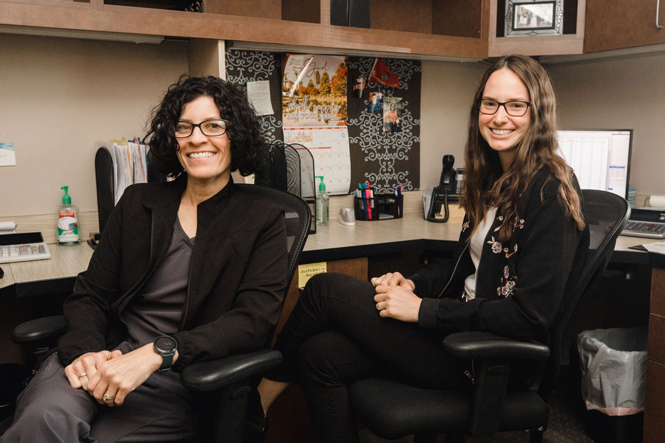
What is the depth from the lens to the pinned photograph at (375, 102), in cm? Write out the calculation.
Edges: (375, 91), (374, 113)
Actual span across the view ≈ 9.8 cm
Span in the image = √((375 − 374)² + (113 − 91)²) = 22 px
Focal length ≈ 570 px
Distance = focal length × actual span ÷ span in the image = 570 × 9.8 ÷ 22 = 253.9 cm
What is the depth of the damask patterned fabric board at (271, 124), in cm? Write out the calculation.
Edges: (269, 52), (269, 143)
Actual span across the view ≈ 37.3 cm
Span in the image = 143 − 52 = 91 px
Distance = focal length × actual span ÷ span in the image = 570 × 37.3 ÷ 91 = 233.6 cm
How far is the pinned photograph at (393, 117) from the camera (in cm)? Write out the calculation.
Edges: (393, 97), (391, 132)
Actual span across the view ≈ 16.4 cm
Span in the image = √((393 − 391)² + (132 − 97)²) = 35 px
Distance = focal length × actual span ÷ span in the image = 570 × 16.4 ÷ 35 = 267.1 cm
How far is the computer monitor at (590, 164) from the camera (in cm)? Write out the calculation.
Edges: (559, 150), (631, 150)
Actual span across the view ≈ 28.8 cm
Span in the image = 631 − 559 = 72 px
Distance = focal length × actual span ÷ span in the image = 570 × 28.8 ÷ 72 = 228.0 cm
